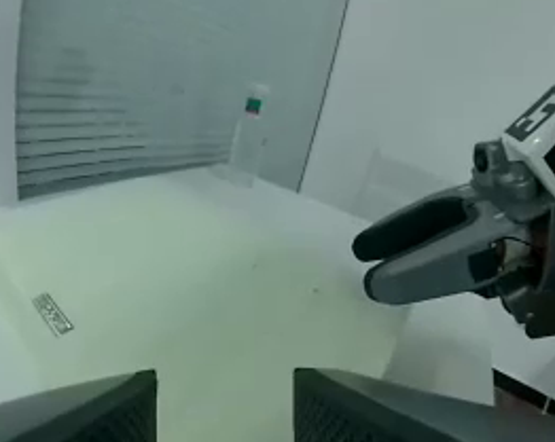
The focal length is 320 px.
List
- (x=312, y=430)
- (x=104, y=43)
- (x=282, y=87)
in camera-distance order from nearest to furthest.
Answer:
(x=312, y=430) < (x=104, y=43) < (x=282, y=87)

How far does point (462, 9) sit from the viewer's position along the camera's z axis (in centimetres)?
88.5

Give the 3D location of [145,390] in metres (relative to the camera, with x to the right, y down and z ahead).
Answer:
(-0.035, 0.047, 0.076)

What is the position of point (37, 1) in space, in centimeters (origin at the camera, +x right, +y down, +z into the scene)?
(-29.3, -29.0, 28.7)

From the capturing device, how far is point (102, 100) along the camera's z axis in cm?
44.2

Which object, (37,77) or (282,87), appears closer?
(37,77)

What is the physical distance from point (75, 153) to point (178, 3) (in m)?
0.316

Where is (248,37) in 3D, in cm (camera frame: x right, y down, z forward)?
(-5.3, -41.7, 66.3)

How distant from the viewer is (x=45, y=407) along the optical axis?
5.0cm

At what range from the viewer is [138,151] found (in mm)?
551

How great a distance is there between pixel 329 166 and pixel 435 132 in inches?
15.31

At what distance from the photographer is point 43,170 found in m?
0.397

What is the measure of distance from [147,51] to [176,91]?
10.5 cm

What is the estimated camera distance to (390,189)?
112.2 centimetres

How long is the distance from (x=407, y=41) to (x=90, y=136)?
102.4 centimetres

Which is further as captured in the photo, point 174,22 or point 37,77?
point 174,22

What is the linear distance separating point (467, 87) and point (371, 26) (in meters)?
0.373

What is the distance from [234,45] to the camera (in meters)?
0.638

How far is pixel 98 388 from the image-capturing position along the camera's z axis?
0.066 meters

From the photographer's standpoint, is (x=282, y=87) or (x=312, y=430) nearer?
(x=312, y=430)

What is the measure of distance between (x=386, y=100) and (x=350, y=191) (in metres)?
0.346

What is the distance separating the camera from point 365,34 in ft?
3.354

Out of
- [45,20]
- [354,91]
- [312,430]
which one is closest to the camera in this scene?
[312,430]
